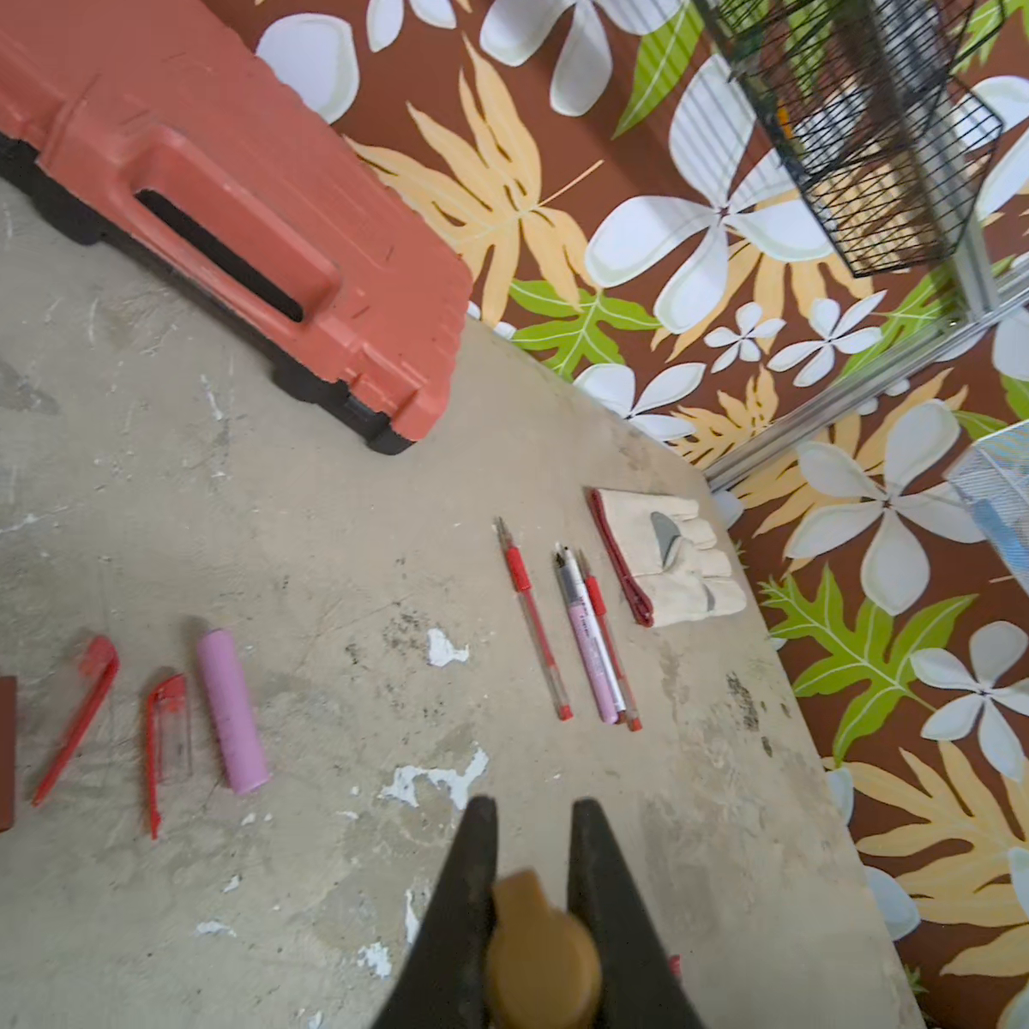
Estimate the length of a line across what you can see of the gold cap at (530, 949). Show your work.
True size ~ 1.2 cm
Endpoints: (486, 949), (597, 949)
Size in the image = 597 - 486 = 111 px
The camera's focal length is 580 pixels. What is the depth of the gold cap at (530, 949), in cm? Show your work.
Depth = focal length * true size / size in the image = 580 * 1.2 / 111 = 6.3 cm
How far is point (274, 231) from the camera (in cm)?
30.5
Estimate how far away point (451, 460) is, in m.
0.418
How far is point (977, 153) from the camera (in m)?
0.554
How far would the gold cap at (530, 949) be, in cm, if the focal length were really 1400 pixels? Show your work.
Depth = focal length * true size / size in the image = 1400 * 1.2 / 111 = 15.1 cm
